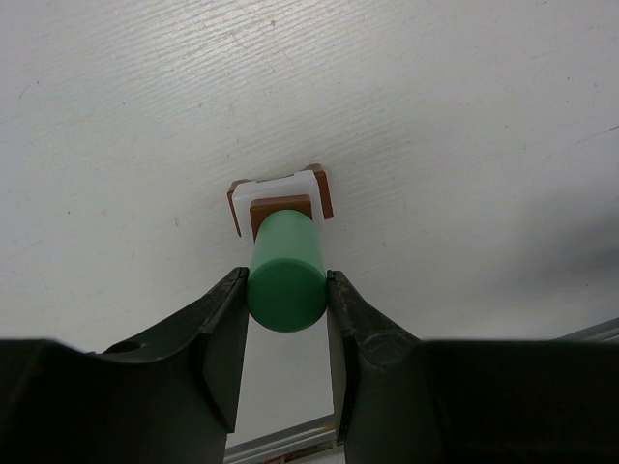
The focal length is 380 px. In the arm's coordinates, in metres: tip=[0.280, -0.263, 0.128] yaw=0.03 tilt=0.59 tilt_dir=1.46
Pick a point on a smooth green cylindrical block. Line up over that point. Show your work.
Smooth green cylindrical block: pixel (286, 282)
Where the gripper would land: (288, 278)
Gap right in the picture ≈ -0.002 m
Gap up in the picture ≈ 0.006 m
Picture right, in the arm's axes = (cos(yaw), sin(yaw)) = (cos(0.03), sin(0.03)) = (1.000, 0.030)
Picture up, in the arm's axes = (-sin(yaw), cos(yaw)) = (-0.030, 1.000)
Move = gap right · picture right + gap up · picture up = -0.002 · (1.000, 0.030) + 0.006 · (-0.030, 1.000) = (-0.002, 0.006) m
New position = tip + move = (0.280, -0.263) + (-0.002, 0.006) = (0.278, -0.257) m
Length of the move = √((-0.002)² + 0.006²) = 0.006 m
Lined up before moving (within 0.02 m)? 0.006 < 0.02, so yes
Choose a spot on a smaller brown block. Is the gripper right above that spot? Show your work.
Smaller brown block: pixel (263, 207)
Where the gripper would land: (288, 278)
Gap right in the picture ≈ -0.010 m
Gap up in the picture ≈ 0.019 m
Picture right, in the arm's axes = (cos(yaw), sin(yaw)) = (cos(0.03), sin(0.03)) = (1.000, 0.030)
Picture up, in the arm's axes = (-sin(yaw), cos(yaw)) = (-0.030, 1.000)
Move = gap right · picture right + gap up · picture up = -0.010 · (1.000, 0.030) + 0.019 · (-0.030, 1.000) = (-0.011, 0.019) m
New position = tip + move = (0.280, -0.263) + (-0.011, 0.019) = (0.269, -0.244) m
Length of the move = √((-0.011)² + 0.019²) = 0.022 m
Lined up (within 0.02 m)? 0.022 ≥ 0.02, so no
